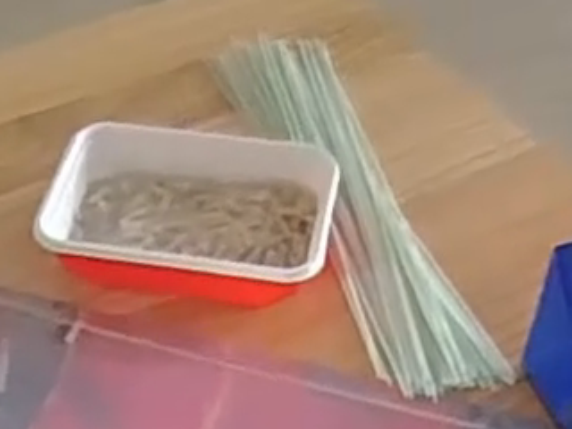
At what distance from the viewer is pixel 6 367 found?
662 millimetres

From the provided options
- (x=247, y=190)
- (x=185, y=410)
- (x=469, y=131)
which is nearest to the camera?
(x=185, y=410)

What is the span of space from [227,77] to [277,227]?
0.167 m

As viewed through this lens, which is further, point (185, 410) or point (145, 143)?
point (145, 143)

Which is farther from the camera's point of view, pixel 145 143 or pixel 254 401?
pixel 145 143

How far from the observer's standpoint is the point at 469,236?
2.595 ft

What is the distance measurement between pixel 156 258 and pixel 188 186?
69mm

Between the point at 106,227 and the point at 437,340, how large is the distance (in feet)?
0.675

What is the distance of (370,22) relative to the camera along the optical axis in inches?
36.43

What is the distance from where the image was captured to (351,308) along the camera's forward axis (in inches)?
27.60

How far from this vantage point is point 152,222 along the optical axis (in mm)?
730

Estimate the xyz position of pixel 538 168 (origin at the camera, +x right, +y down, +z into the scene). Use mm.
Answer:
(166, -30, 815)

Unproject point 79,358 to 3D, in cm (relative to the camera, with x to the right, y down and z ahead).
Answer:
(-11.5, 8.0, 66.7)

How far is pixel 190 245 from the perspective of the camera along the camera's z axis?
717mm

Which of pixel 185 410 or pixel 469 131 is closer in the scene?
pixel 185 410

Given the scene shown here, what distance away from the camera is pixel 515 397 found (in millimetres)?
658

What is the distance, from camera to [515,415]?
0.649 metres

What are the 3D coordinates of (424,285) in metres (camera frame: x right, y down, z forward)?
(0.079, 0.041, 0.707)

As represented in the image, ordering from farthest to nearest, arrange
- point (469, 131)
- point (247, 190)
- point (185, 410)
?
point (469, 131)
point (247, 190)
point (185, 410)

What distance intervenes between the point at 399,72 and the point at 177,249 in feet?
0.821

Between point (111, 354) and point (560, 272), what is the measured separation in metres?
0.244

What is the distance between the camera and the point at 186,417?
637 mm

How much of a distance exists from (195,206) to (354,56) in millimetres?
209
